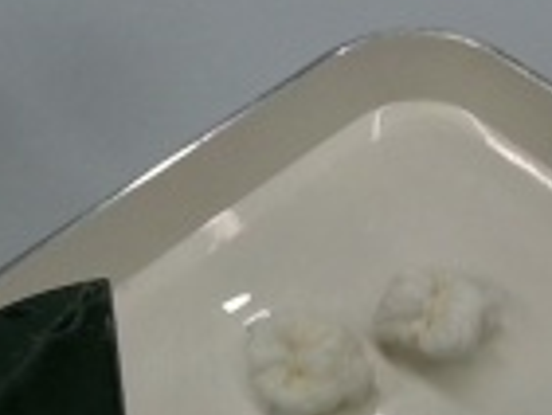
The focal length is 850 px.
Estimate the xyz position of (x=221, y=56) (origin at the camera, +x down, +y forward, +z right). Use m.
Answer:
(-0.042, 0.249, -0.014)

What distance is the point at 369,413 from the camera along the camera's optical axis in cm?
16.6

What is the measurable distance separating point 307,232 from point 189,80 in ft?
0.226

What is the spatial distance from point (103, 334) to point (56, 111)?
0.165 meters

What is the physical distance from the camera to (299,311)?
17.3cm

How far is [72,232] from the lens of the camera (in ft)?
0.636

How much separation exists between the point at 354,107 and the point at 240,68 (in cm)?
4.2

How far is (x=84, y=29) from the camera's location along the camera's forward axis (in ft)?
0.887

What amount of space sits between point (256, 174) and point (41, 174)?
0.061 m

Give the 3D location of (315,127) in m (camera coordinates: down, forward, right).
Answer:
(-0.020, 0.214, 0.010)

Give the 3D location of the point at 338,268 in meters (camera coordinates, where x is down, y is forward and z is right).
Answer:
(0.014, 0.191, 0.015)

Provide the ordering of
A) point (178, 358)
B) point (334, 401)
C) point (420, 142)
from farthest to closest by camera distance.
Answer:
point (420, 142) > point (178, 358) > point (334, 401)

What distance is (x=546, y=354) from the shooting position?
16.5 centimetres

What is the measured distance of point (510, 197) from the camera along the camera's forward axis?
19.2cm

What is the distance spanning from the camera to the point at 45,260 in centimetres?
19.3

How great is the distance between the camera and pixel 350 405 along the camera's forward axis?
16.8cm

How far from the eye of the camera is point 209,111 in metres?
0.235

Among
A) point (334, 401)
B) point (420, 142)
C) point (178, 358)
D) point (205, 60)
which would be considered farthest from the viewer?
point (205, 60)

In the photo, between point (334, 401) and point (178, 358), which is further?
point (178, 358)

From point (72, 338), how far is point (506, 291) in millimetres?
112

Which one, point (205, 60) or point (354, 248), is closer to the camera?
point (354, 248)

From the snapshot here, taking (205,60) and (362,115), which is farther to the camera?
(205,60)
